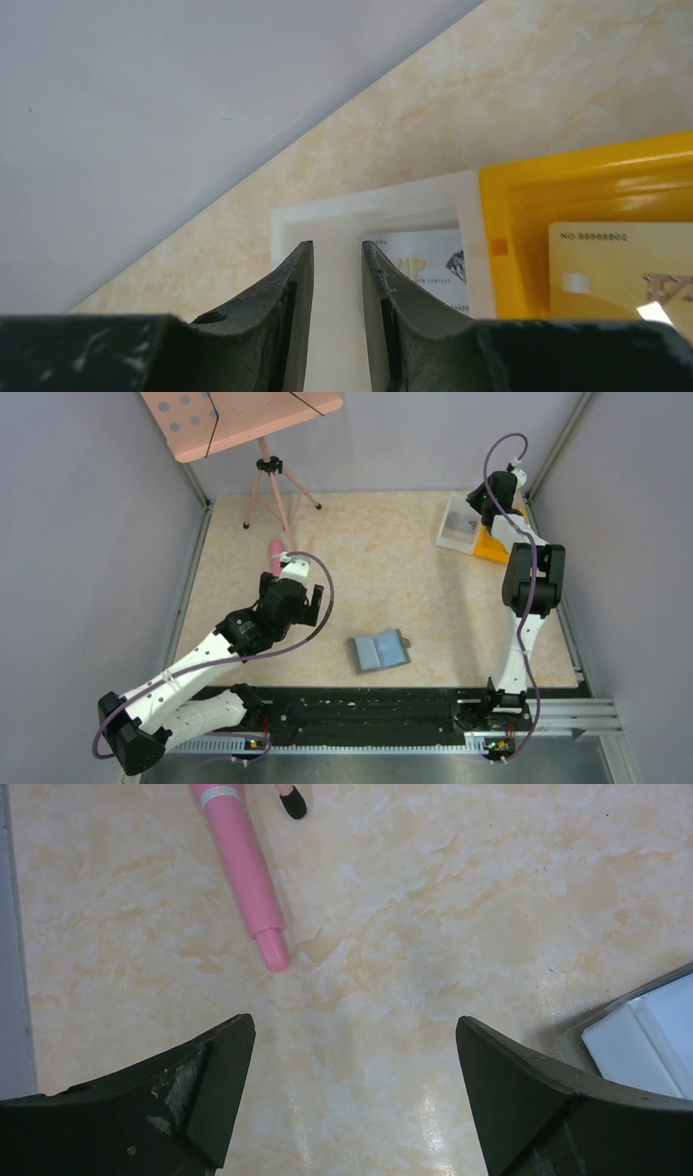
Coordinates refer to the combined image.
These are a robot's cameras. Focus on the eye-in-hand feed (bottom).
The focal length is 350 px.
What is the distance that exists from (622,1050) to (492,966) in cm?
11.0

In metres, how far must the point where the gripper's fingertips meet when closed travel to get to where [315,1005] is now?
0.180

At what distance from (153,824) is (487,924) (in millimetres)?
357

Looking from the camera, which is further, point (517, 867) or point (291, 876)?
point (291, 876)

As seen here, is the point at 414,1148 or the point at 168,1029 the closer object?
the point at 414,1148

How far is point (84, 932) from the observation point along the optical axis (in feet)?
1.226

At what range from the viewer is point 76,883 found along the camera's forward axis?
0.381 metres

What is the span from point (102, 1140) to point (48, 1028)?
41.7cm

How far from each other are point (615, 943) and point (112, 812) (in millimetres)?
513

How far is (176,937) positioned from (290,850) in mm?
144

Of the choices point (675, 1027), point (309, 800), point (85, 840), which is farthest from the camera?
point (85, 840)

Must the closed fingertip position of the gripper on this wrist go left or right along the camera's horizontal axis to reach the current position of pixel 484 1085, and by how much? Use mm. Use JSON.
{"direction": "right", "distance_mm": 44}

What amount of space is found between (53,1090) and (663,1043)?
1.847 feet

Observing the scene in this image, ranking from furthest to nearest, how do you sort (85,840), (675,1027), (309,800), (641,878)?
1. (85,840)
2. (309,800)
3. (641,878)
4. (675,1027)

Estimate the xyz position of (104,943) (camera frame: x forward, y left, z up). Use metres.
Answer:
(0.369, 0.262, 0.039)

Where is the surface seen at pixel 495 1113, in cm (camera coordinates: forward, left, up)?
(10.6, -4.4, -4.0)

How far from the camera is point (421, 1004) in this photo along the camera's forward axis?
311mm

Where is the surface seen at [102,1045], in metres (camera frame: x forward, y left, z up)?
(0.358, 0.256, -0.067)

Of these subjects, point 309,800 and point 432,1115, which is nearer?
point 432,1115

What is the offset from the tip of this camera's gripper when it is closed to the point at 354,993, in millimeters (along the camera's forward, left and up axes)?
(172, -3, 6)

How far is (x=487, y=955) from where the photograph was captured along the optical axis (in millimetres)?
306

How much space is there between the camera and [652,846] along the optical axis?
292 millimetres

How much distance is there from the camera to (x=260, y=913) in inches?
12.29

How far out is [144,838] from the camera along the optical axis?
1.222ft

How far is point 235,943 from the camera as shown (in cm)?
34.5

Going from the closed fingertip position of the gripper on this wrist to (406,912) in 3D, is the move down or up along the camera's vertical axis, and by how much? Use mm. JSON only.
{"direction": "up", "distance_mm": 81}

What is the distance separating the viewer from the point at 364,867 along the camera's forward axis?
33.1 centimetres
